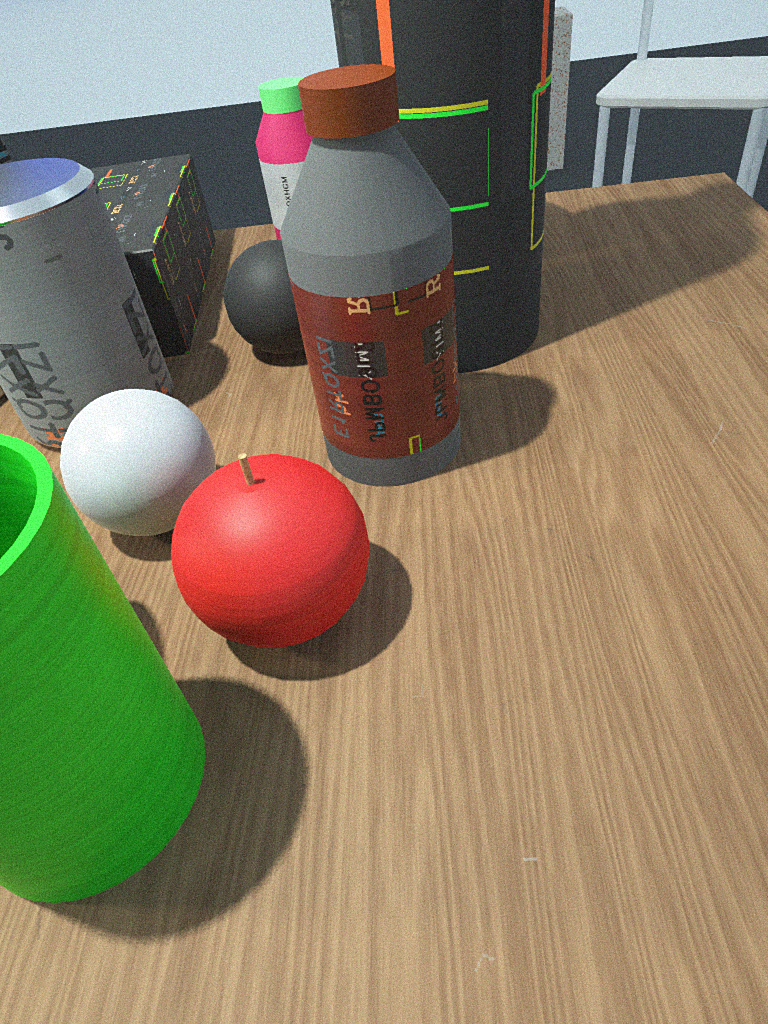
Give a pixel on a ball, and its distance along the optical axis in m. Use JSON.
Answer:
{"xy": [135, 460], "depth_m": 0.237}

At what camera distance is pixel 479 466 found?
0.284m

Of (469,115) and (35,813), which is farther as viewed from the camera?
(469,115)

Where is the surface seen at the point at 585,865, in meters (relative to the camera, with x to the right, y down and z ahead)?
(0.050, 0.088, 0.169)

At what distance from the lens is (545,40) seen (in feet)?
0.852

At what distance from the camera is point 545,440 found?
0.292m

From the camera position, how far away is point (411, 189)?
0.215 metres

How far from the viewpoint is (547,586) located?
23.4 cm

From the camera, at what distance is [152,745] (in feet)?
0.554

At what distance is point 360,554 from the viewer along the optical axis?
209 mm

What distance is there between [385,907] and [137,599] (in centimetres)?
14.0

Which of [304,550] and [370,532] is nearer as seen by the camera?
[304,550]

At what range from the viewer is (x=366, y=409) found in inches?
10.05

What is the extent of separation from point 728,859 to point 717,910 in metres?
0.013

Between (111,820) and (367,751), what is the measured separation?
0.229ft

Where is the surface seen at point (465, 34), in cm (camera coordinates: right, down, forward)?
(2.9, -17.0, 24.1)

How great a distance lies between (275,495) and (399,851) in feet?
0.334

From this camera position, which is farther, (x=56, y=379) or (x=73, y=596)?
(x=56, y=379)

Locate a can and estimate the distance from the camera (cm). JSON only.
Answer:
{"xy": [66, 300], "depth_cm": 27.7}
